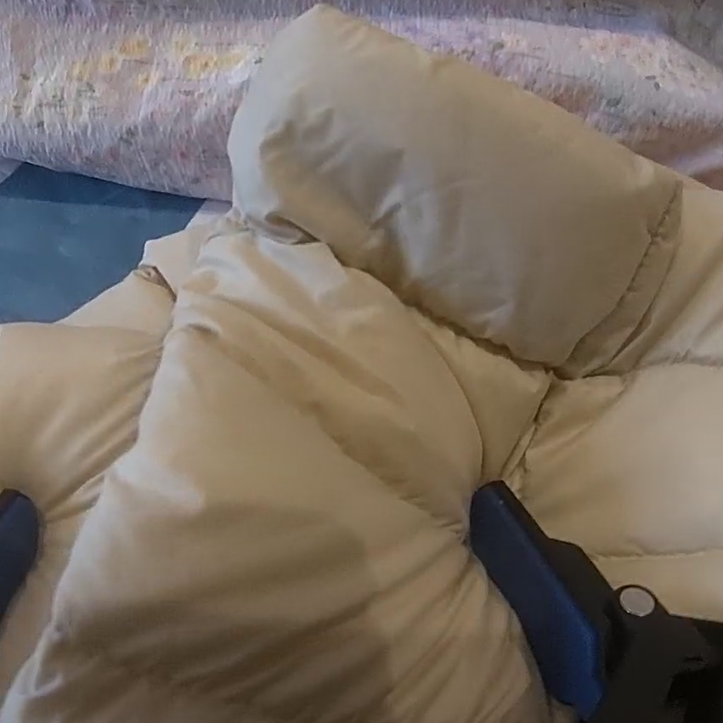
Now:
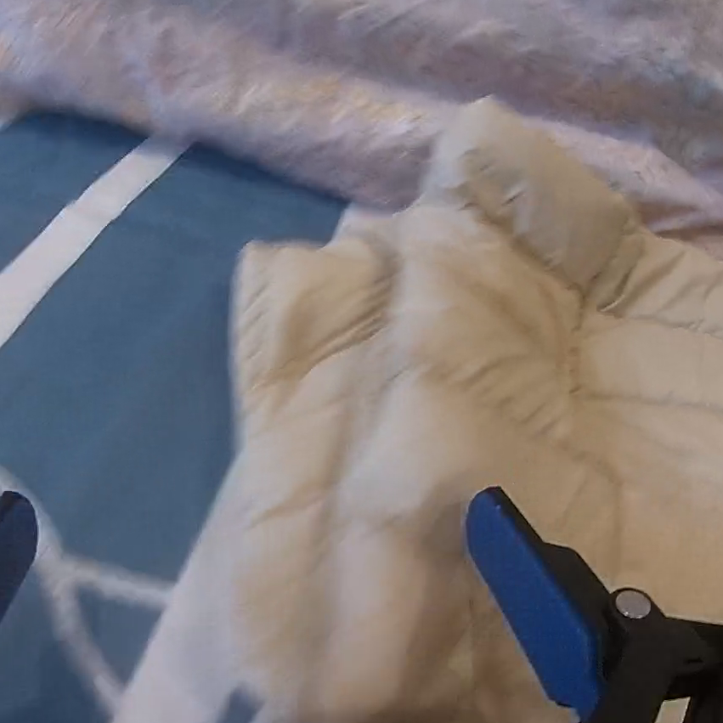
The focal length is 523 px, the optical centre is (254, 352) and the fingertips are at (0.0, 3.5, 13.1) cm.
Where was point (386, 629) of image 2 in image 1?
out of view
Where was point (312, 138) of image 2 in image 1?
[116, 126]
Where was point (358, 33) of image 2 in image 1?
out of view
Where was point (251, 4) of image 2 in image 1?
out of view
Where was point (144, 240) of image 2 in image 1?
out of view
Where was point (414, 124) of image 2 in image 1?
[262, 67]
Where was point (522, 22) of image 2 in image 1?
out of view
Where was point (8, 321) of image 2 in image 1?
out of view
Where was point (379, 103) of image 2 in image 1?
[211, 49]
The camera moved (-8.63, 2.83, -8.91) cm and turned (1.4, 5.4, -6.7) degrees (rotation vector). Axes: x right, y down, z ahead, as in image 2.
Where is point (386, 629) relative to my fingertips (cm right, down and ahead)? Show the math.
In image 1: out of view, so can't triangulate
Depth ~ 10.9 cm
Right of the camera ~ 3.1 cm
Down from the camera ~ 6.6 cm
Offset = (right, down, depth) - fingertips = (3.1, 6.6, 10.9) - (0.0, 3.5, 13.1) = (3.1, 3.1, -2.2) cm
Would closing now pinch that exact spot? no
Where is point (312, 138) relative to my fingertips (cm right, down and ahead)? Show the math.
In image 1: (116, 126)
Lens distortion: significant, but it mostly cancels in the depth
With the camera's turn undone = (116, 126) rotated by (-1.4, -5.4, 6.7) degrees = (91, 117)
Parallax in x = 91 - 312 = -221 px
Pixels from centre = 91 - 254 = -163 px
Depth = (focal length * move right - pixels from centre * move ahead) / parallax = (523 * (-8.63) - (-163) * (-8.91)) / (-221) = (-4513.49 - 1452.33) / (-221) = -5965.82 / (-221) = 27.0 cm
Right of the camera ~ 3.2 cm
Down from the camera ~ -11.7 cm
Offset = (right, down, depth) - fingertips = (3.2, -11.7, 27.0) - (0.0, 3.5, 13.1) = (3.2, -15.2, 13.9) cm
Would closing now pinch that exact spot? no
